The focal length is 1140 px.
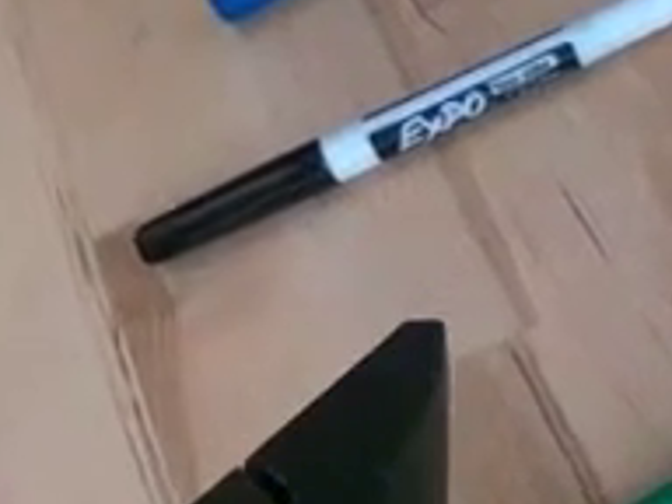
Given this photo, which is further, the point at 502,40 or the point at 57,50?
the point at 57,50

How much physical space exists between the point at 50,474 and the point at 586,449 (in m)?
0.119

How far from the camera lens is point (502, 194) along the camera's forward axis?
9.65 inches

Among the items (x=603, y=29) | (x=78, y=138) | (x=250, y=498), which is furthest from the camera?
(x=78, y=138)

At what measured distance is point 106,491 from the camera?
26.0 centimetres

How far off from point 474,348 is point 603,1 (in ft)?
0.270

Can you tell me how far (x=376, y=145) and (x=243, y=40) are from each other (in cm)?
4.9

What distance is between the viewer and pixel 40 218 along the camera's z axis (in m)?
0.280

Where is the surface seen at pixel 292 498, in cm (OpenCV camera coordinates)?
(-0.2, 1.5, 7.2)

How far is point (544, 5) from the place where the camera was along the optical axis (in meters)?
0.251

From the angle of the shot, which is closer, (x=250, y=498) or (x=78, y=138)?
(x=250, y=498)

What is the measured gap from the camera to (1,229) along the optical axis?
11.12 inches

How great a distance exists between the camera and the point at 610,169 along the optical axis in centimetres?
23.9

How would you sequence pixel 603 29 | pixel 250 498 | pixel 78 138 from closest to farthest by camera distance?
1. pixel 250 498
2. pixel 603 29
3. pixel 78 138

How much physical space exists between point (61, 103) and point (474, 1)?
0.342ft

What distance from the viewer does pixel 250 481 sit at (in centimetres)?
7.5

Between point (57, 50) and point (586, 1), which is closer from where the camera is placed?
point (586, 1)

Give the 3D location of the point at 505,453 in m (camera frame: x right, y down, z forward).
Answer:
(0.035, 0.041, 0.234)

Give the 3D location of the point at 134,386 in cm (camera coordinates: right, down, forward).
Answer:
(-4.4, 3.0, 26.3)

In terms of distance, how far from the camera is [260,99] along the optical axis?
0.881ft

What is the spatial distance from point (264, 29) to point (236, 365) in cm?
7.9

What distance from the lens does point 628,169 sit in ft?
0.779

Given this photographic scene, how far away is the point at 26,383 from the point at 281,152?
3.08 inches
